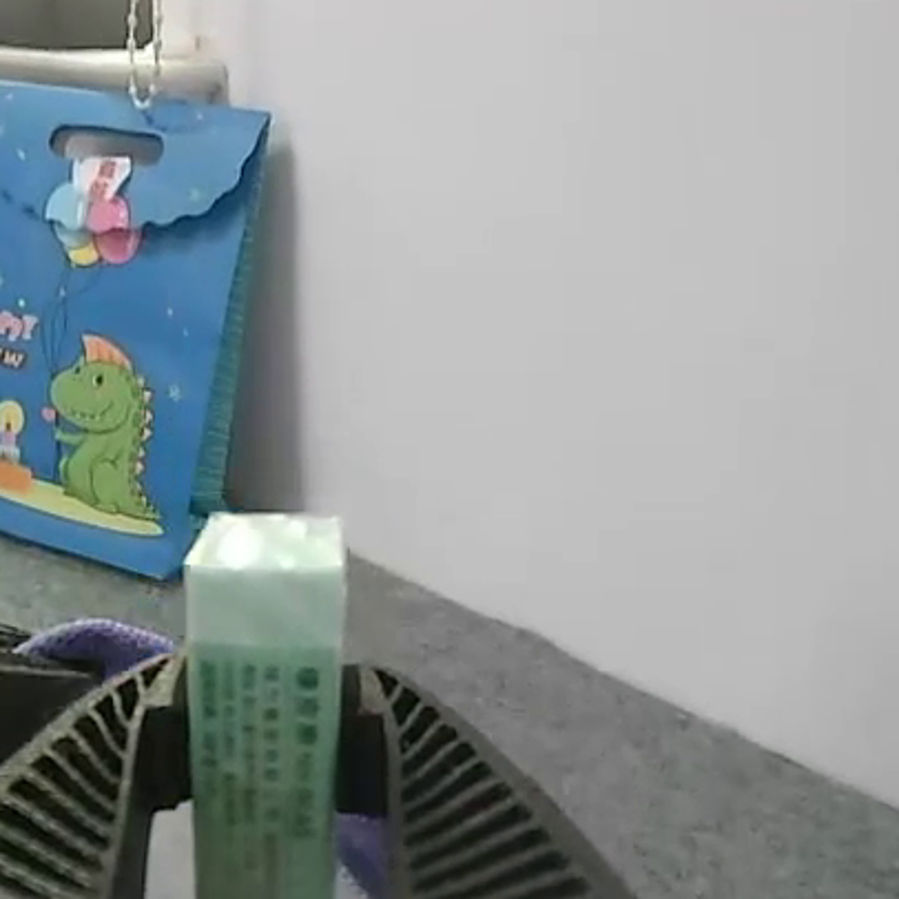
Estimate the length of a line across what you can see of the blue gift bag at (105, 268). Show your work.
Real span ≈ 25.9 cm
Edges: (65, 552), (129, 100)
Span in the image = sqrt((129 - 65)^2 + (552 - 100)^2) = 457 px
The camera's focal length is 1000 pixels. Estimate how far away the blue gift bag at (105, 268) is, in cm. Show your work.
Depth = focal length * real span / span in the image = 1000 * 25.9 / 457 = 56.7 cm
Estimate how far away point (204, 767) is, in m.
0.12
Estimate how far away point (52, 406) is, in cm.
58.4
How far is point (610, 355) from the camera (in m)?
0.46
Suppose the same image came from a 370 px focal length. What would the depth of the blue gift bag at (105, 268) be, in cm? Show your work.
Depth = focal length * real span / span in the image = 370 * 25.9 / 457 = 21.0 cm
